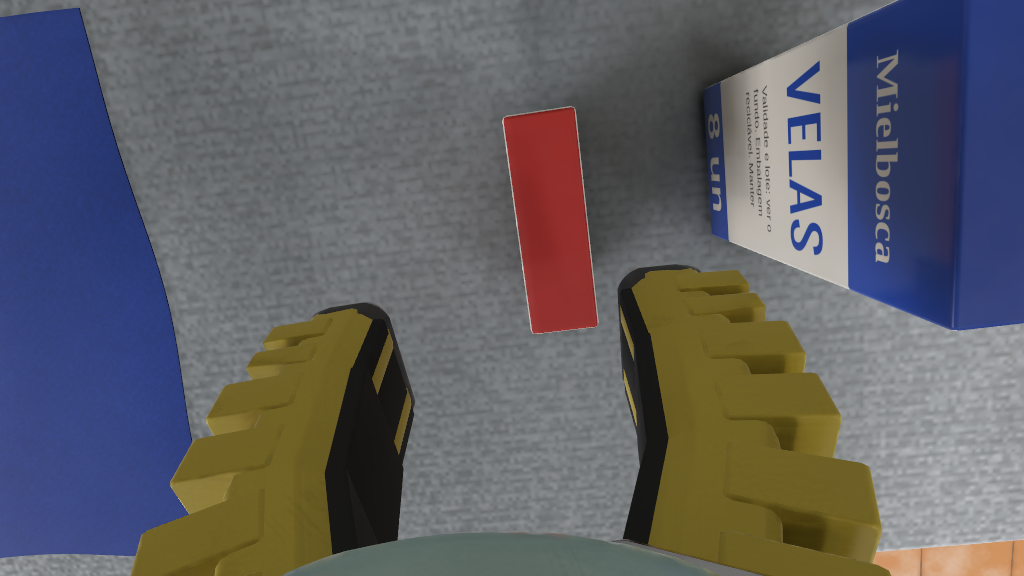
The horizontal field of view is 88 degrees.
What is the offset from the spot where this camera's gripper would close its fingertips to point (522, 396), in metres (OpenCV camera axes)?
(0.006, 0.041, 0.174)

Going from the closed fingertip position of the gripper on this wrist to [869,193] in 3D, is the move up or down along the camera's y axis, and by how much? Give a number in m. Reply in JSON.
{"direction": "up", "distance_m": 0.042}

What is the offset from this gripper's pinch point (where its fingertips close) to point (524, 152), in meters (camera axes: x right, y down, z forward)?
(0.005, -0.062, 0.058)

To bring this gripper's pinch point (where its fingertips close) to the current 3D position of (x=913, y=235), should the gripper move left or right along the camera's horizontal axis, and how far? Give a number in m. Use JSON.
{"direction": "right", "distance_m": 0.090}

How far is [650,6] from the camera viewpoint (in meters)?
0.245

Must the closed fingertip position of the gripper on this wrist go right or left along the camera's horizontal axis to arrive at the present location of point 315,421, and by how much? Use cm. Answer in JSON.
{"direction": "left", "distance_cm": 3.1}

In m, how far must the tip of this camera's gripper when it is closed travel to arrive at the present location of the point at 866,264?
0.098

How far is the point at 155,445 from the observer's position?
1.011 ft

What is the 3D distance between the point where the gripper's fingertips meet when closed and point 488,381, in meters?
0.177

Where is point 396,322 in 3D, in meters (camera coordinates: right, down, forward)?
(-0.062, 0.018, 0.285)

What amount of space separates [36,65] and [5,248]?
9.9 cm

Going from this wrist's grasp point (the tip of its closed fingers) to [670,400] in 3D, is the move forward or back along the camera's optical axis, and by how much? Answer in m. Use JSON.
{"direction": "back", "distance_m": 0.037}

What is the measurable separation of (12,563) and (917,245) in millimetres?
490

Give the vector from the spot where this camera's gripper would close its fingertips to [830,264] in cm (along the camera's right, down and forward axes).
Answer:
(9.4, -2.5, 3.9)

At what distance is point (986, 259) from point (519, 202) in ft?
0.392

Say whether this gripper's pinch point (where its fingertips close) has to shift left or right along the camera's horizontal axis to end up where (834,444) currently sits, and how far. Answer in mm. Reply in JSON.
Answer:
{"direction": "right", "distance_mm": 45}

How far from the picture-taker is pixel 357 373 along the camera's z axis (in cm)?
9.9

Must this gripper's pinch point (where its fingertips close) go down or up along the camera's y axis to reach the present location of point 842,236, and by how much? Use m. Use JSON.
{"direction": "up", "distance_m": 0.032}

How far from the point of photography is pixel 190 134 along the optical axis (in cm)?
26.8

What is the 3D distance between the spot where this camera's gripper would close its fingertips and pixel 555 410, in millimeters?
184
